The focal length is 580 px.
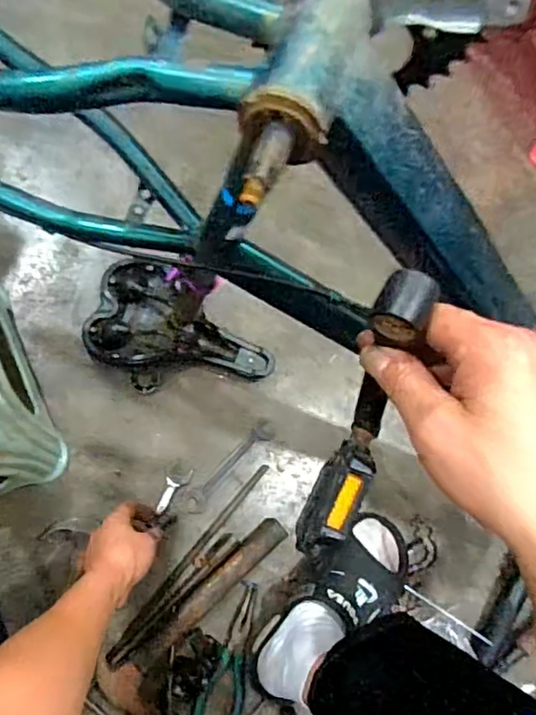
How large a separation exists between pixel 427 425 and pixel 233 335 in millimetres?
528

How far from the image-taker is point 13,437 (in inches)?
23.16

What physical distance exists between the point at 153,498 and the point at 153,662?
21.6cm

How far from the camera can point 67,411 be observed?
75.5 cm

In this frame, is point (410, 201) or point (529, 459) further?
point (410, 201)

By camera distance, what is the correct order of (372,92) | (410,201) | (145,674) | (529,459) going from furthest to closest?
(145,674)
(410,201)
(372,92)
(529,459)

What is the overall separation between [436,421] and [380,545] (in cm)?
50.5

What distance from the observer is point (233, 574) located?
0.726m

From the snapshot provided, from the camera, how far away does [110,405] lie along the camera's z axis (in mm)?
764

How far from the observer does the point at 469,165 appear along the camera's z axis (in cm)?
98.7

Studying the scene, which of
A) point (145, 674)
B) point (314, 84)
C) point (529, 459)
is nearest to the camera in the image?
point (529, 459)

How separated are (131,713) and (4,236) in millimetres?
661

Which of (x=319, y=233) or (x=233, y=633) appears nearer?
(x=233, y=633)

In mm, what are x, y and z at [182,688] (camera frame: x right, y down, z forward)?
(-107, 430, 673)

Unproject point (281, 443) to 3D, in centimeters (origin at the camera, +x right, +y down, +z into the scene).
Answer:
(1.6, 12.3, 80.6)

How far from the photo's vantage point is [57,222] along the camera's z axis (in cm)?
49.1

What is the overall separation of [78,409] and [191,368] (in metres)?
0.164

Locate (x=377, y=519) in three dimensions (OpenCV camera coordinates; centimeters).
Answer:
(14.1, 21.5, 75.7)

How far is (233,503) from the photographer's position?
75.8 centimetres

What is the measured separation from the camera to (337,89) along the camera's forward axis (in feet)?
1.029

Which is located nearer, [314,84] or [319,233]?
[314,84]

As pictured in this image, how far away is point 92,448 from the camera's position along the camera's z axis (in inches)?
29.47

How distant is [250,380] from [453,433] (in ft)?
1.730
